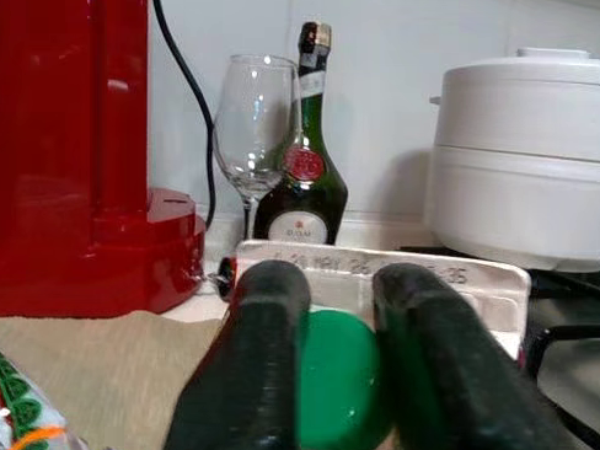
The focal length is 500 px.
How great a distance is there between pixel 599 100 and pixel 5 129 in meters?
0.437

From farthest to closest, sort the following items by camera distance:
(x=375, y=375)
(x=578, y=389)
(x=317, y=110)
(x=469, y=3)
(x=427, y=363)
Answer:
(x=469, y=3) > (x=317, y=110) > (x=578, y=389) > (x=375, y=375) > (x=427, y=363)

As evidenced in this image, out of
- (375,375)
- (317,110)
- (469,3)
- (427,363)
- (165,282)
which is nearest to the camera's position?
(427,363)

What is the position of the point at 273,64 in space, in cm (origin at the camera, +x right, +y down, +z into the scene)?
(-2.3, -13.6, 42.7)

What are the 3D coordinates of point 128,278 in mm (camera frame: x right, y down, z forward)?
(-122, 38, 351)

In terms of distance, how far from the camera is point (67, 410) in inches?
9.02

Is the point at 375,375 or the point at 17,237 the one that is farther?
the point at 17,237

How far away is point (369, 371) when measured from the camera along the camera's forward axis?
0.090 m

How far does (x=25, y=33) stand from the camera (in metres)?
0.314

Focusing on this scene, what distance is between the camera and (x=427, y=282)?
9.1cm

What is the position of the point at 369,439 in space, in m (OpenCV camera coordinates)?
(0.012, 0.037, 0.085)

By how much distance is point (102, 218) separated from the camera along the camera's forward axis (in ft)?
1.150

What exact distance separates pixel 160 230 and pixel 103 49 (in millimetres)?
129

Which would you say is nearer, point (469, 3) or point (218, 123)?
point (218, 123)

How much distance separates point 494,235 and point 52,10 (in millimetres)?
373

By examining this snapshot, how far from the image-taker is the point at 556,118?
404 mm

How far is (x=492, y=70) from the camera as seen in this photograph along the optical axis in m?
0.431

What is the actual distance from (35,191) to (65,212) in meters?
0.023

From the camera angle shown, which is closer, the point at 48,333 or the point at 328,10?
the point at 48,333

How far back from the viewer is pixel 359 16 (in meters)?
0.580

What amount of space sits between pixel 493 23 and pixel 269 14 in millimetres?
286

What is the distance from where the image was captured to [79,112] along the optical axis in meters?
0.332

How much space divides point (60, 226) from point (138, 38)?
0.144m
